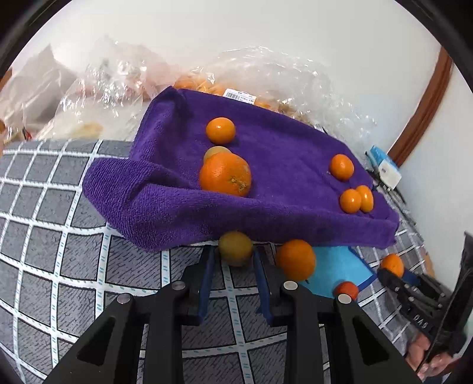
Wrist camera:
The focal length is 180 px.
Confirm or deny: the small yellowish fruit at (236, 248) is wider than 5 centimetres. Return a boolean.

False

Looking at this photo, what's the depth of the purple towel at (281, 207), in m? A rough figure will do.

0.12 metres

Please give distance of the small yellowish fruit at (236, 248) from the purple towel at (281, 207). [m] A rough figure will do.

0.04 metres

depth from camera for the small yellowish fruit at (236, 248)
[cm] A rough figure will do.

11 centimetres

